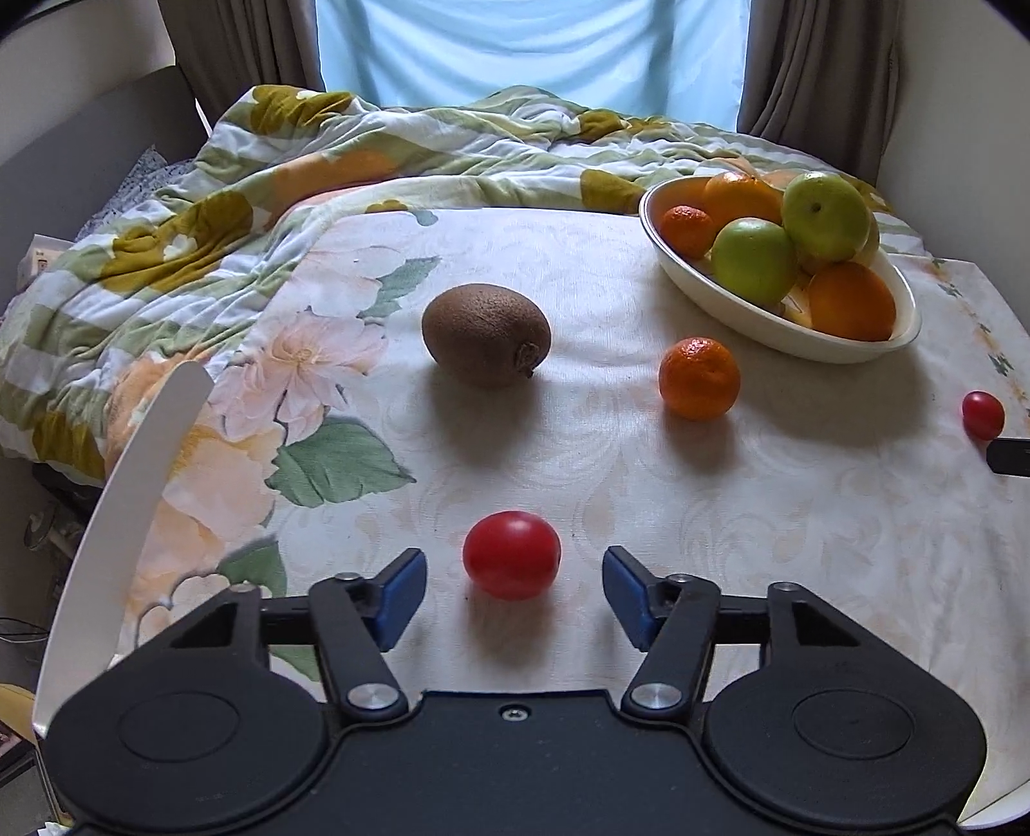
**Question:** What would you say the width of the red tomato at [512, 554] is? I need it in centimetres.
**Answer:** 3.3 centimetres

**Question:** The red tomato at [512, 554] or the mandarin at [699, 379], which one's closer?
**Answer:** The red tomato

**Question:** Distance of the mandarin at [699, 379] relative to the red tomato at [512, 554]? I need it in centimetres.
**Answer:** 10.6 centimetres

